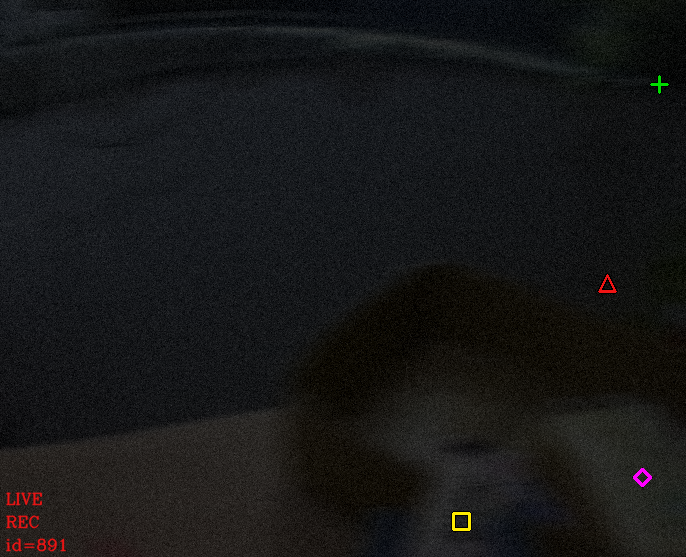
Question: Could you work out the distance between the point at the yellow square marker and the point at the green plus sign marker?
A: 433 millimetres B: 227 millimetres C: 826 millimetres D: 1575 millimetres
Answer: C

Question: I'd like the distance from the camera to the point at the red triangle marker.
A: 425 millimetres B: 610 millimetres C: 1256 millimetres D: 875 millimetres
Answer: D

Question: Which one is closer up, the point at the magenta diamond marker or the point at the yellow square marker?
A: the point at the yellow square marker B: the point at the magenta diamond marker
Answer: A

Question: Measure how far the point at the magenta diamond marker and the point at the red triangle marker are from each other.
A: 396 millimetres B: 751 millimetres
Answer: B

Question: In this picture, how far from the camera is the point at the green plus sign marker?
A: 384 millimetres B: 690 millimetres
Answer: B

